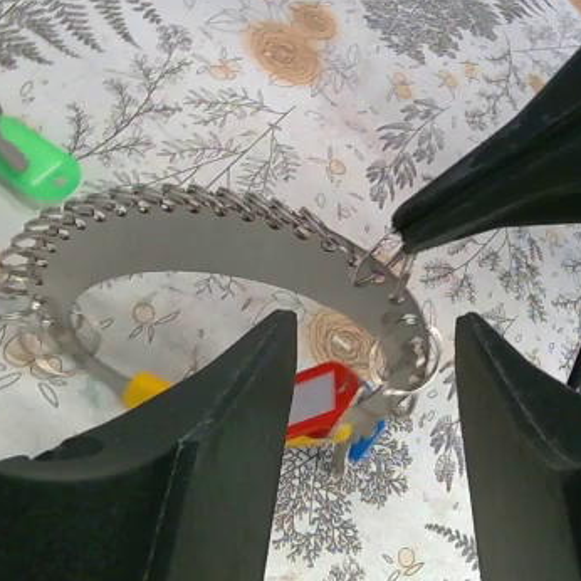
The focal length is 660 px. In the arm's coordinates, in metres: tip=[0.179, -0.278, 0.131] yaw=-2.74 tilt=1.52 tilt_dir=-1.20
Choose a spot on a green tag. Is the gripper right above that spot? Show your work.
Green tag: pixel (51, 178)
Going straight down, the gripper lands at: (208, 465)
Error right in the picture ≈ -0.080 m
Error up in the picture ≈ 0.091 m
Picture right, in the arm's axes = (cos(yaw), sin(yaw)) = (cos(-2.74), sin(-2.74)) = (-0.920, -0.391)
Picture up, in the arm's axes = (-sin(yaw), cos(yaw)) = (0.391, -0.920)
Move = error right × picture right + error up × picture up = -0.080 × (-0.920, -0.391) + 0.091 × (0.391, -0.920) = (0.109, -0.052) m
Goal = tip + move = (0.179, -0.278) + (0.109, -0.052) = (0.288, -0.330) m
Length of the move = √(0.109² + (-0.052)²) = 0.121 m
Lined up (within 0.02 m)? 0.121 ≥ 0.02, so no
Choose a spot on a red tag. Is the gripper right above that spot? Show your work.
Red tag: pixel (326, 388)
Going straight down, the gripper lands at: (208, 465)
Error right in the picture ≈ 0.014 m
Error up in the picture ≈ 0.007 m
Picture right, in the arm's axes = (cos(yaw), sin(yaw)) = (cos(-2.74), sin(-2.74)) = (-0.920, -0.391)
Picture up, in the arm's axes = (-sin(yaw), cos(yaw)) = (0.391, -0.920)
Move = error right × picture right + error up × picture up = 0.014 × (-0.920, -0.391) + 0.007 × (0.391, -0.920) = (-0.010, -0.012) m
Goal = tip + move = (0.179, -0.278) + (-0.010, -0.012) = (0.169, -0.290) m
Length of the move = √((-0.010)² + (-0.012)²) = 0.016 m
Lined up (within 0.02 m)? 0.016 < 0.02, so yes
